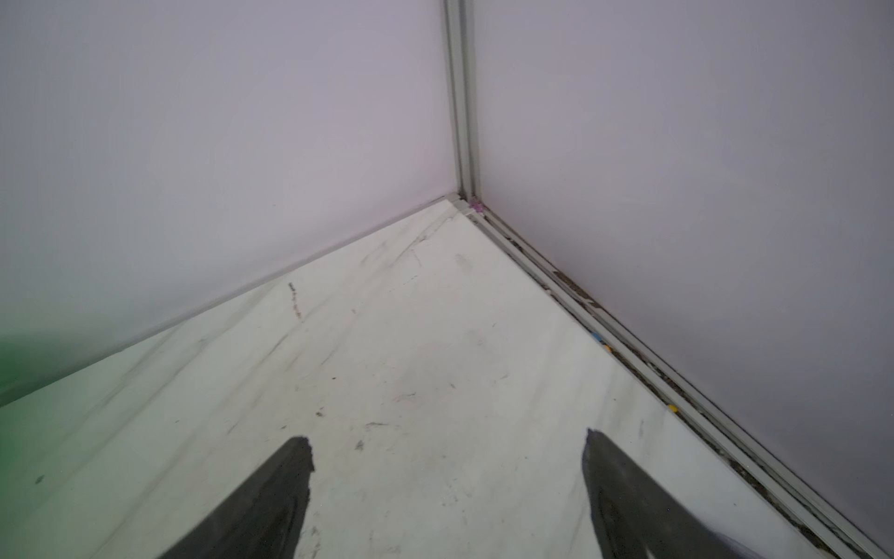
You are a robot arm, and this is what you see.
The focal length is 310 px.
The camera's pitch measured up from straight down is 42 degrees.
